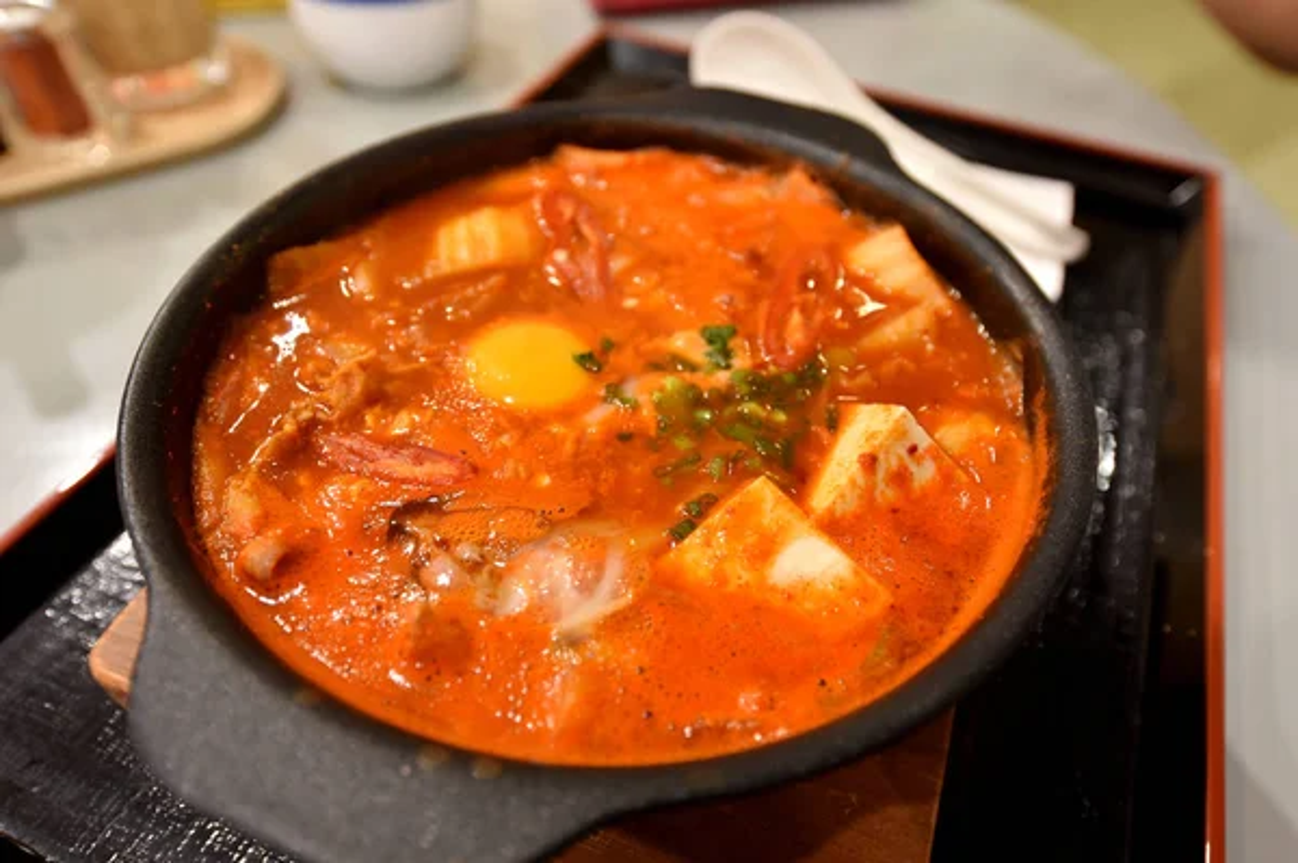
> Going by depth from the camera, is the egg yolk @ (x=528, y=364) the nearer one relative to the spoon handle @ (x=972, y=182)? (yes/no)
Yes
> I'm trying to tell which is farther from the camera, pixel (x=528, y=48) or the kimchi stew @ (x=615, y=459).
Pixel (x=528, y=48) is further away.
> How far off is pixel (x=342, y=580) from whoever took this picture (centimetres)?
It's roughly 25.7 cm from the lens.
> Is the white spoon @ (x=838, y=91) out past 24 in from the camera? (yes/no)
No
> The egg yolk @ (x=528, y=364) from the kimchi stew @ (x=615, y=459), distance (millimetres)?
Around 33 mm, point to point.
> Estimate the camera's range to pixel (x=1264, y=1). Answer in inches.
Approximately 18.0 in.
